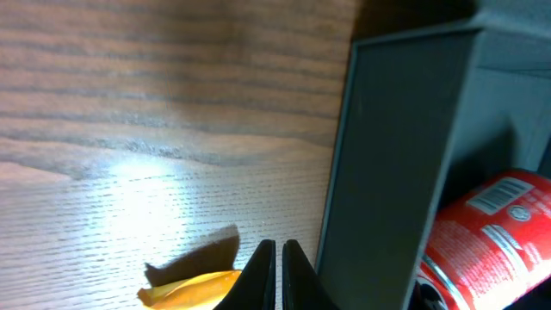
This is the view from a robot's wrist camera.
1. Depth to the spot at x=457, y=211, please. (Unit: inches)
7.4
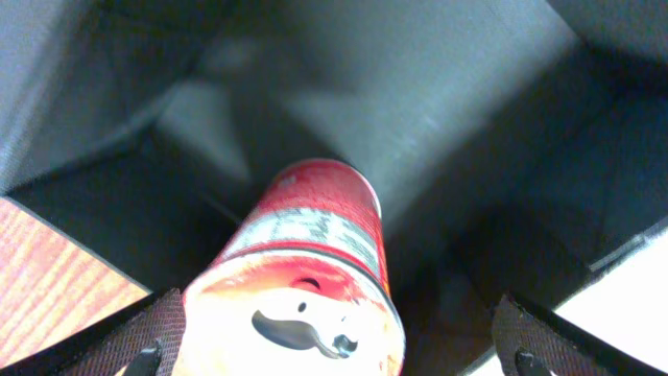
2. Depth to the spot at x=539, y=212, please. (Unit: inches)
6.3
